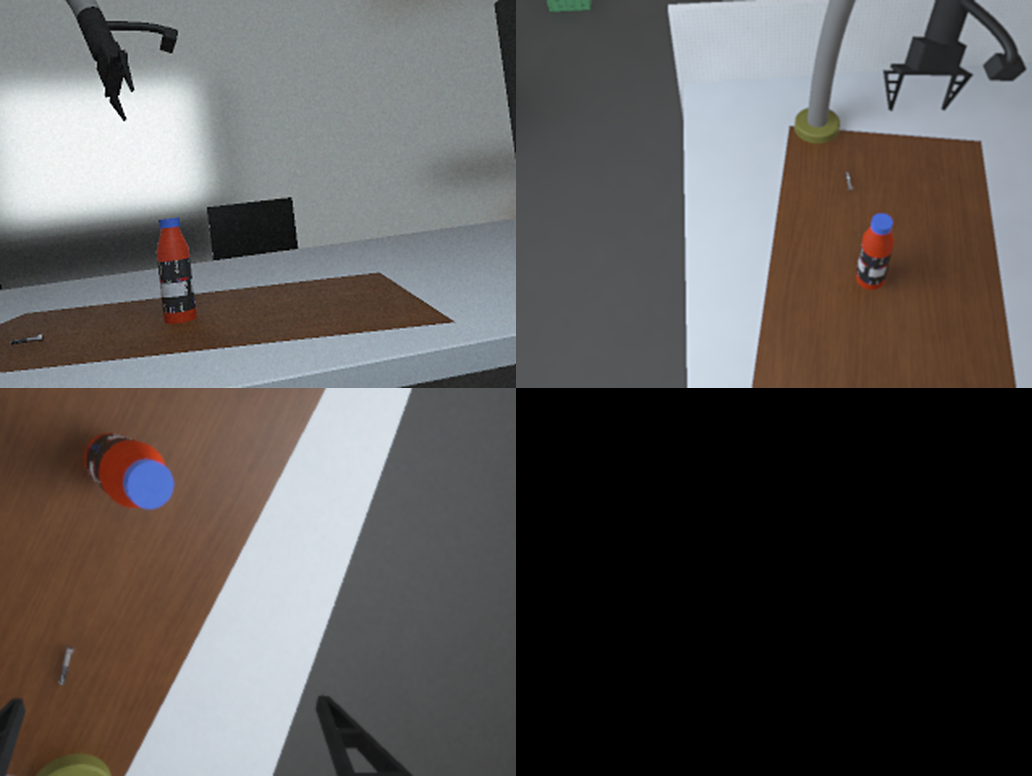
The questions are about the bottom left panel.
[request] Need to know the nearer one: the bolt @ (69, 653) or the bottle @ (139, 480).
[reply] the bottle
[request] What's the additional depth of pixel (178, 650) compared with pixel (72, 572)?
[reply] roughly 8.5 cm
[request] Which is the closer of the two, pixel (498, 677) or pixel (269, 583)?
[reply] pixel (269, 583)
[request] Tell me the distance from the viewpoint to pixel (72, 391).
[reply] roughly 37.0 cm
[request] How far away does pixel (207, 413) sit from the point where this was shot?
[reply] roughly 43.2 cm
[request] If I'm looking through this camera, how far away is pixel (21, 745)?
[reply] roughly 46.0 cm
